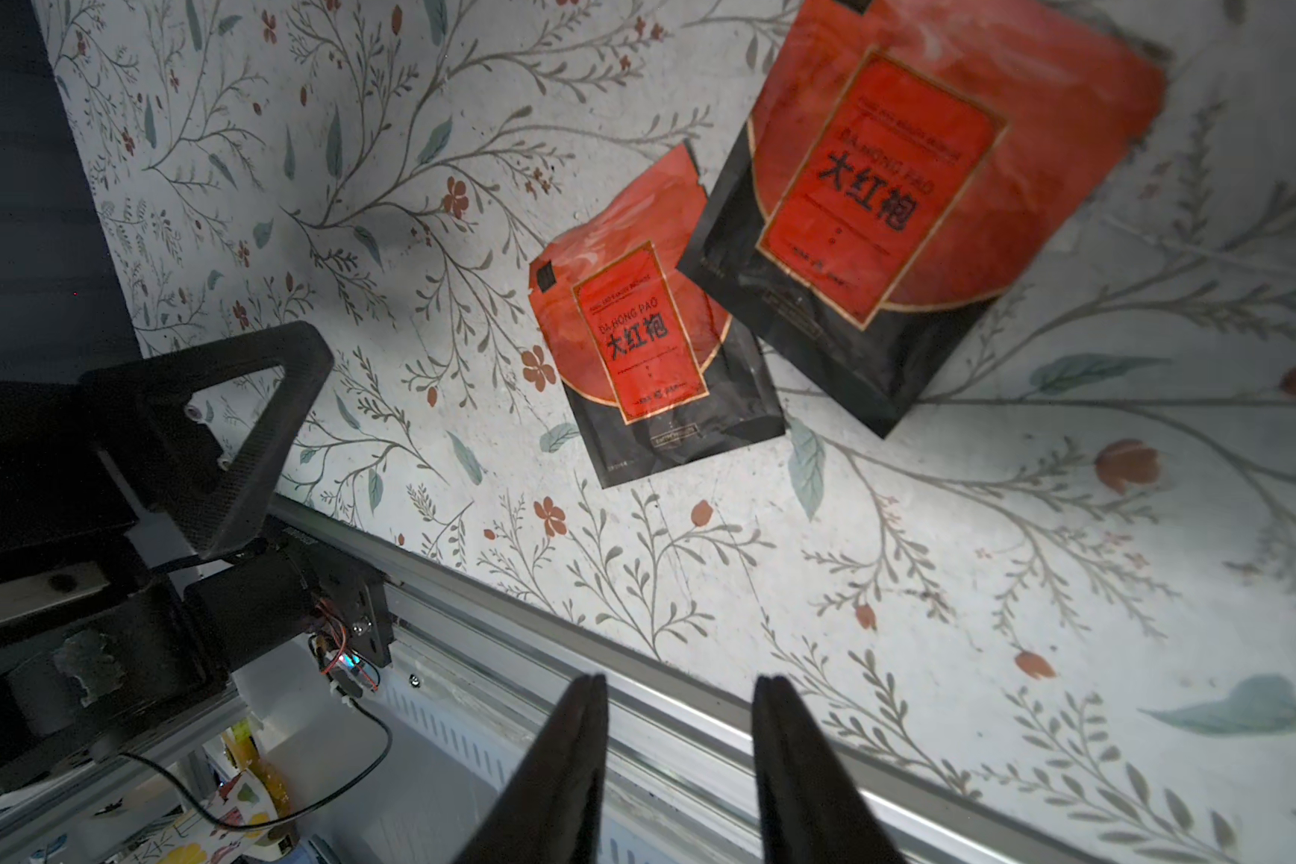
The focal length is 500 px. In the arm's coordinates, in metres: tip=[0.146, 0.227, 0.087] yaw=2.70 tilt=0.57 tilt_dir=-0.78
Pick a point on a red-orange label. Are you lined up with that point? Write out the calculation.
Red-orange label: at (902, 146)
Spot straight below the gripper: (816, 523)
Error right in the image ~ 0.015 m
Error up in the image ~ 0.100 m
Image right, in the arm's axes = (cos(yaw), sin(yaw)) = (cos(2.70), sin(2.70)) = (-0.904, 0.427)
Image up, in the arm's axes = (-sin(yaw), cos(yaw)) = (-0.427, -0.904)
Move = error right * image right + error up * image up = 0.015 * (-0.904, 0.427) + 0.100 * (-0.427, -0.904) = (-0.056, -0.084) m
New position = tip + move = (0.146, 0.227) + (-0.056, -0.084) = (0.090, 0.143) m
Length of the move = sqrt((-0.056)**2 + (-0.084)**2) = 0.101 m
Lined up (within 0.02 m)? 0.101 >= 0.02, so no
